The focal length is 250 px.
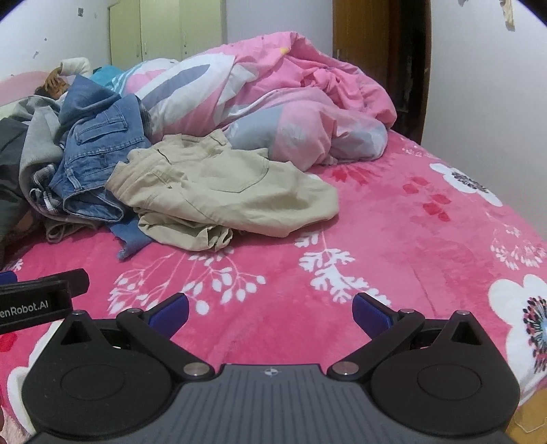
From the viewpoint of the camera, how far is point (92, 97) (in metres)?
0.424

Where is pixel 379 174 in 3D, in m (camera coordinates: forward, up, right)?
(0.591, 0.152, 0.273)

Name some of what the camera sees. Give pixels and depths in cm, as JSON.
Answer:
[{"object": "bright pink blanket", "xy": [392, 239], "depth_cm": 37.3}, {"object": "white wall", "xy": [280, 17], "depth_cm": 180.4}]

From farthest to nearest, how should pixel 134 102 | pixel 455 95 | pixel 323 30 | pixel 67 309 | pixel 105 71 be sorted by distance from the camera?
pixel 323 30 > pixel 455 95 > pixel 105 71 > pixel 134 102 > pixel 67 309

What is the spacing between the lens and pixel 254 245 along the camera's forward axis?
36.3 centimetres

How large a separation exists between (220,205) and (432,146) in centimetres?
199.6

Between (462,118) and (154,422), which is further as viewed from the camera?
(462,118)

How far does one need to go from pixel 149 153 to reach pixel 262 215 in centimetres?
25.6

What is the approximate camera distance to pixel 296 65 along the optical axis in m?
0.719

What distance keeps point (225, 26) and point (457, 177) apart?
2294 mm

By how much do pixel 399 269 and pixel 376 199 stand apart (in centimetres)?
21.1

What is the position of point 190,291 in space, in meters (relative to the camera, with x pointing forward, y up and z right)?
(0.294, -0.070, -0.098)

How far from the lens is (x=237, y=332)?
244mm

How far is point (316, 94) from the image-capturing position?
715mm

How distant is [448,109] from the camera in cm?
135.2

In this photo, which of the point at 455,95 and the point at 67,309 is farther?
the point at 455,95

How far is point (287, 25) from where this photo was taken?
1849mm

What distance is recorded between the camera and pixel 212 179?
0.413 m
